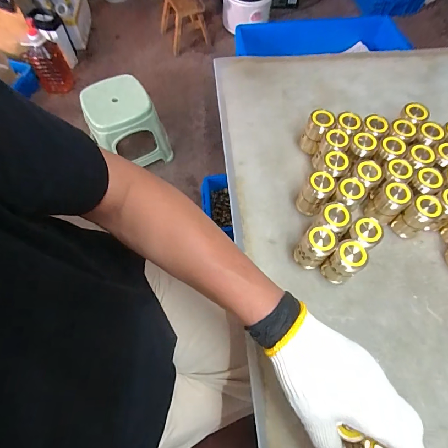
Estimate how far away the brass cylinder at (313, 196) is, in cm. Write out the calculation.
Endpoints: (329, 173), (301, 213)
True span ≈ 6.7 cm
Apparent span = sqrt((329 - 301)^2 + (213 - 173)^2) = 49 px
Focal length ≈ 310 px
Depth = focal length * true span / apparent span = 310 * 6.7 / 49 = 42.4 cm
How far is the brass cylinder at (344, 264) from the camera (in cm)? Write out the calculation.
Endpoints: (362, 244), (327, 280)
True span ≈ 6.2 cm
Apparent span = sqrt((362 - 327)^2 + (280 - 244)^2) = 50 px
Depth = focal length * true span / apparent span = 310 * 6.2 / 50 = 38.4 cm
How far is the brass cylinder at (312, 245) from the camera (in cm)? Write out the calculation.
Endpoints: (331, 229), (297, 264)
True span ≈ 6.1 cm
Apparent span = sqrt((331 - 297)^2 + (264 - 229)^2) = 49 px
Depth = focal length * true span / apparent span = 310 * 6.1 / 49 = 38.6 cm
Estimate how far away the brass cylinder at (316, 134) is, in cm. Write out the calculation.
Endpoints: (328, 110), (301, 150)
True span ≈ 7.4 cm
Apparent span = sqrt((328 - 301)^2 + (150 - 110)^2) = 48 px
Depth = focal length * true span / apparent span = 310 * 7.4 / 48 = 47.8 cm
